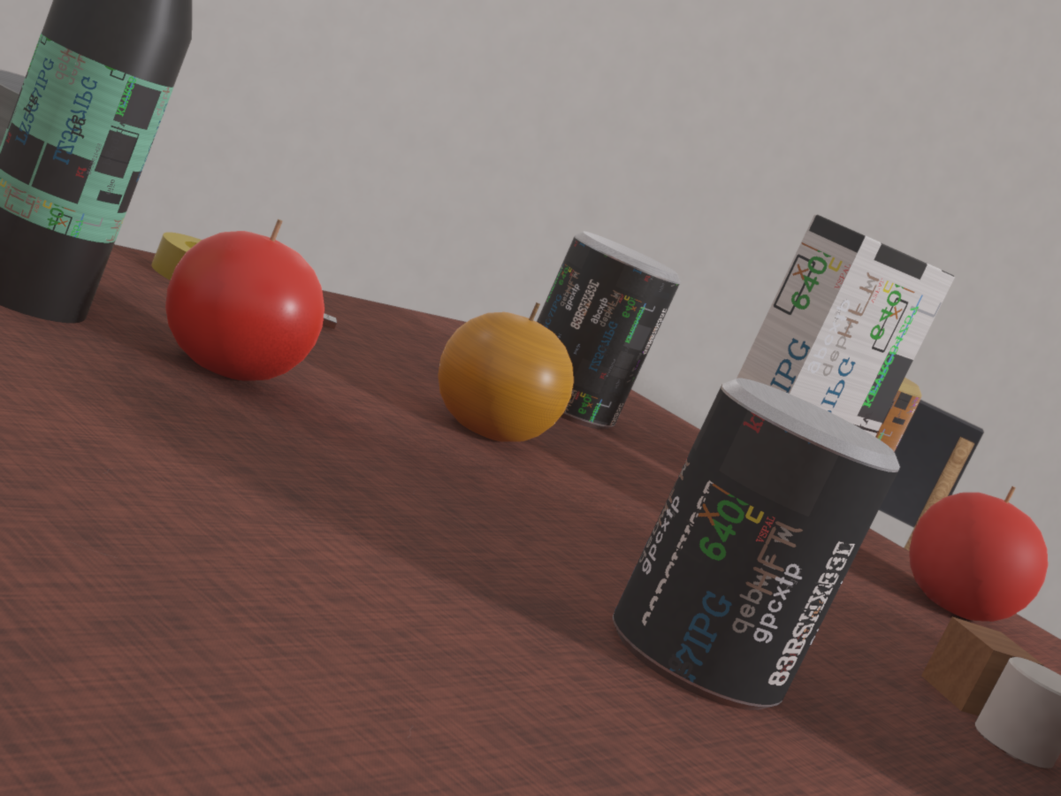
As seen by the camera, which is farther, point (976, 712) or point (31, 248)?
point (976, 712)

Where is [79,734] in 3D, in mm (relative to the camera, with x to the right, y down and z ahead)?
(-106, 79, 347)

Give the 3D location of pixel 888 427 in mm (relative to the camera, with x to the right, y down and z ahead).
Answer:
(215, 18, 884)

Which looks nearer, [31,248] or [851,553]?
[851,553]

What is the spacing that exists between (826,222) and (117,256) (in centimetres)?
39.3

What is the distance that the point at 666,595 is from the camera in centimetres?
55.2

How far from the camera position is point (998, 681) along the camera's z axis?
662mm

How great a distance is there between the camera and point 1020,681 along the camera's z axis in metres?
0.647

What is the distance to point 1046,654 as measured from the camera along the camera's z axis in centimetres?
87.3

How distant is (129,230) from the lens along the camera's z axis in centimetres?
322.8

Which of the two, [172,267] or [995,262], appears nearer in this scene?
[172,267]

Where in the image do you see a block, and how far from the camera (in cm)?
(970,663), 68.6 cm

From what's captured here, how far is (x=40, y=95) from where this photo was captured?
631 millimetres

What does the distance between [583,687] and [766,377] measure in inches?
12.53

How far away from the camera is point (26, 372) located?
57.6 centimetres

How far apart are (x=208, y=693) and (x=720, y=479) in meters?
0.223

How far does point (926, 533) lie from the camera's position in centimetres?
85.9

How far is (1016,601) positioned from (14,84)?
0.613 metres
